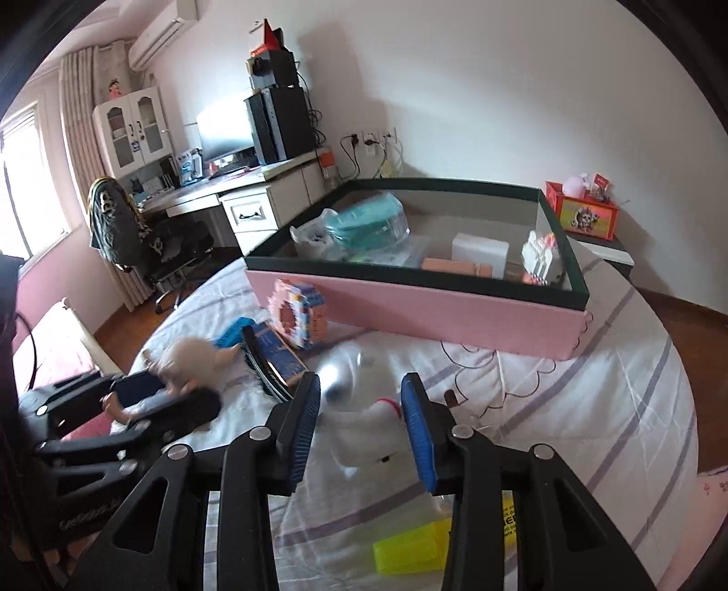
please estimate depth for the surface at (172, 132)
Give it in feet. 5.1ft
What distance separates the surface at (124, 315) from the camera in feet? 5.8ft
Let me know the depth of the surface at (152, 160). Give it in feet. 5.1ft
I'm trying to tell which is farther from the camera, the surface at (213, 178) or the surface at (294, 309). the surface at (213, 178)
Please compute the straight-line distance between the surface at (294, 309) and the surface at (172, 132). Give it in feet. 8.1ft
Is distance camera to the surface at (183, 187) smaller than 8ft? yes
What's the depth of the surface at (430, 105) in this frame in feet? 3.3ft
